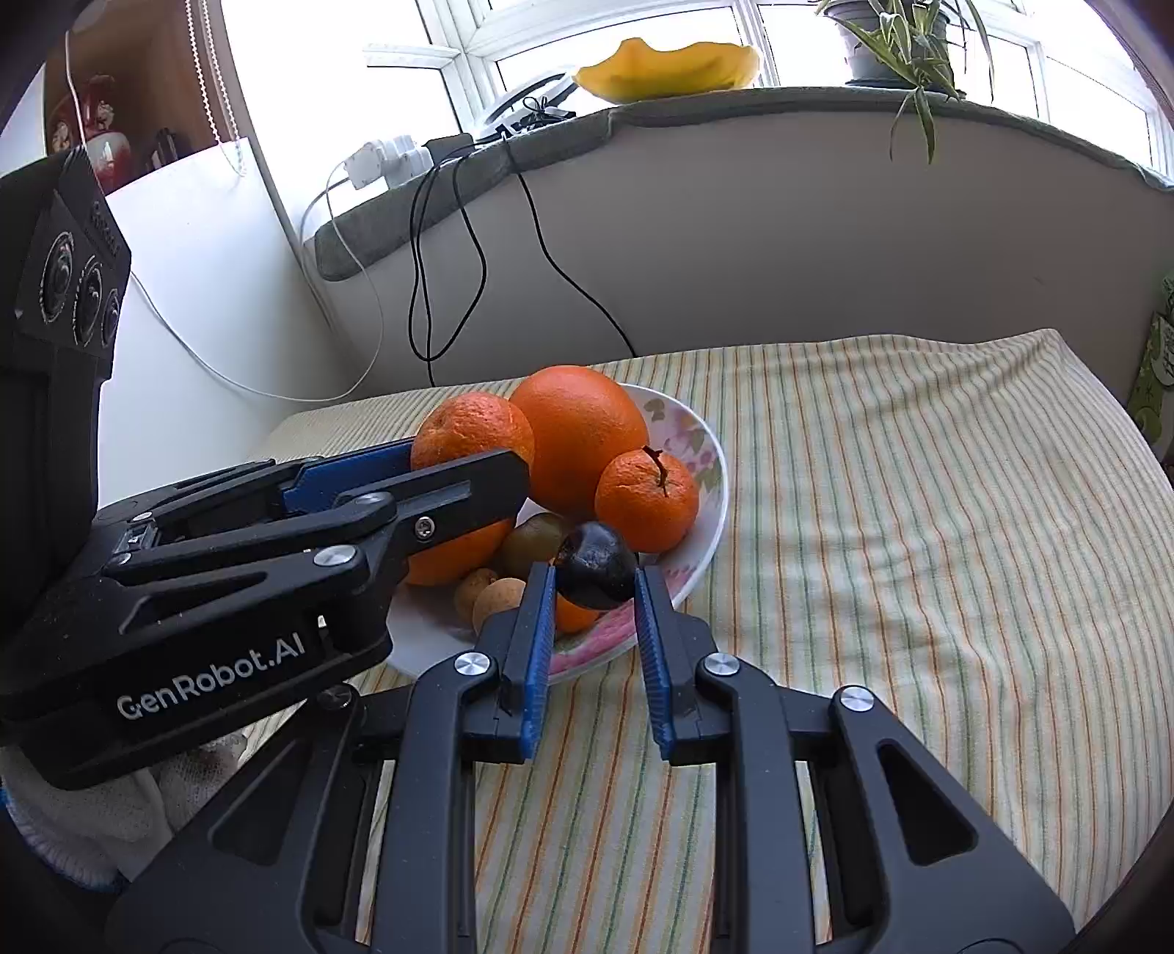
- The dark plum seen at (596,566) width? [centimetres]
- I'd put it at 2.2 centimetres.
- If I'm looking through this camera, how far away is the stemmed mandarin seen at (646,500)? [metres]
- 0.148 metres from the camera.
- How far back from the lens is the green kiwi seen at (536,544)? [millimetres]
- The green kiwi seen at (536,544) sits about 172 millimetres away.
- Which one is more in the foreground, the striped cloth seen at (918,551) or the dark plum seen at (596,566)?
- The dark plum is nearer.
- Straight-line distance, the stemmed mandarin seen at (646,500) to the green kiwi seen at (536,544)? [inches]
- Roughly 2.0 inches in a straight line.
